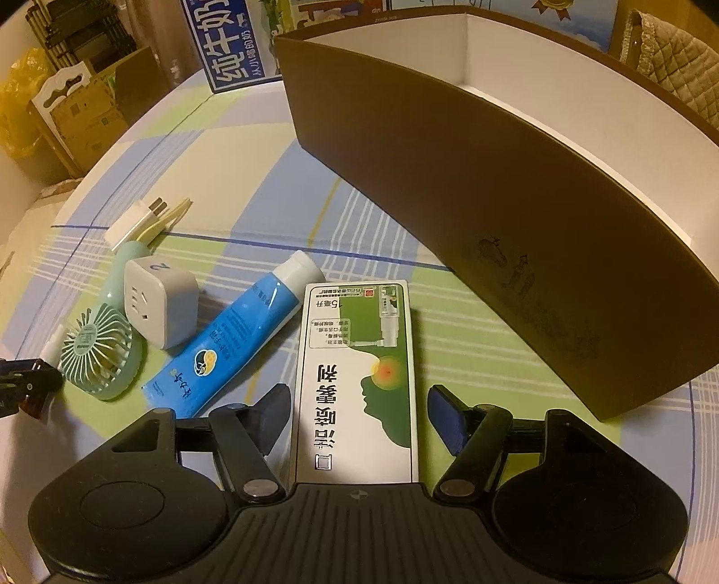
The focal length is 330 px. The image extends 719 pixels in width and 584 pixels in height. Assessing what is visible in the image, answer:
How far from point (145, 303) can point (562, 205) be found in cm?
22.1

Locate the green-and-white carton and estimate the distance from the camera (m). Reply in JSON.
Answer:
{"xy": [360, 369], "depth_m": 0.135}

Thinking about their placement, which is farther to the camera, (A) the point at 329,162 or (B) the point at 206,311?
(A) the point at 329,162

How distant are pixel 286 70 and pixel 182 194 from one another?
0.509ft

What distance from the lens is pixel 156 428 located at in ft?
0.248

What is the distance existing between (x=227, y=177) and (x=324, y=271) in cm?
15.8

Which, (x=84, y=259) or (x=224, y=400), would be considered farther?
(x=84, y=259)

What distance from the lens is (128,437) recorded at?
0.067 metres

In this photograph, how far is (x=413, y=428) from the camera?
12.0 centimetres

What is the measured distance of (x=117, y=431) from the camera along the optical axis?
0.170m

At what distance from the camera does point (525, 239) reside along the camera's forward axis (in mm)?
136

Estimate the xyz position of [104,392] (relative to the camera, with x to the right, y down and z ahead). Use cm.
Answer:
(-16.8, 5.3, 17.2)

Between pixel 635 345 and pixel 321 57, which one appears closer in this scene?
pixel 635 345

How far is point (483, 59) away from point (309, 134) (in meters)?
0.240

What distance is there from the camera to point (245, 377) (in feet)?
0.610

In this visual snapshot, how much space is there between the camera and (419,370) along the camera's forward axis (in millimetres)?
180

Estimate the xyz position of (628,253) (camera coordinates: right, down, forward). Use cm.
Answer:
(9.5, -2.1, 8.9)

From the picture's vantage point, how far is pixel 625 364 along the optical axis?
0.376 ft
